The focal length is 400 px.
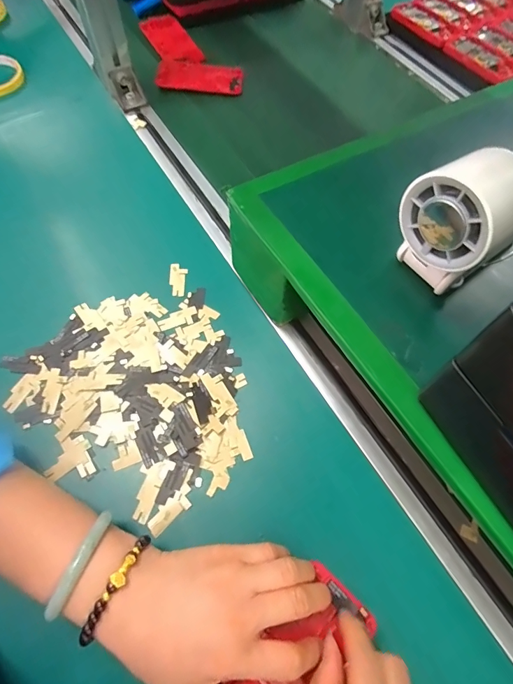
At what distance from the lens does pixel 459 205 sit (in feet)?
0.717

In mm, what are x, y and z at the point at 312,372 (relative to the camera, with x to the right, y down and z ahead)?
(54, 28, 382)

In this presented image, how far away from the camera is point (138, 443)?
0.346 metres

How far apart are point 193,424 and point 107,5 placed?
48.2 centimetres

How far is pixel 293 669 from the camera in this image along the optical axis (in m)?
0.245

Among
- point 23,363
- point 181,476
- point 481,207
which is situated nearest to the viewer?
point 481,207

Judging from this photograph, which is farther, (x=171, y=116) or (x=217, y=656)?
(x=171, y=116)

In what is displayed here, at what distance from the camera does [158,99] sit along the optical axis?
1.902 feet

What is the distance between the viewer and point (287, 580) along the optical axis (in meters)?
0.265

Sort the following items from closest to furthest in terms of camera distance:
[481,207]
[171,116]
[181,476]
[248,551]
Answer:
[481,207] < [248,551] < [181,476] < [171,116]

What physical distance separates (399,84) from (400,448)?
29.36 inches

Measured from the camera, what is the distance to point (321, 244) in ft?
1.024

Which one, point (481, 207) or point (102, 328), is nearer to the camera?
point (481, 207)

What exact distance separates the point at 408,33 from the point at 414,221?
23.63 inches

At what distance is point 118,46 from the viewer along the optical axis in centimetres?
49.3

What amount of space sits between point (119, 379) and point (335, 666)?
264 millimetres

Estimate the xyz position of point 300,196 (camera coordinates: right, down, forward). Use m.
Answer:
(0.037, -0.124, 0.328)

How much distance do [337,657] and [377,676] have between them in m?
0.028

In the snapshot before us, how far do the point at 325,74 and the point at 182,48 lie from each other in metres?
0.252

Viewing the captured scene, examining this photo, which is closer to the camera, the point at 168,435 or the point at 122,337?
the point at 168,435

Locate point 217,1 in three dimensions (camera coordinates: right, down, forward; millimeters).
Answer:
(-63, -560, 626)

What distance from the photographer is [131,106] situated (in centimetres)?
53.9

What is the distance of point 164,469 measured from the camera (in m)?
0.337
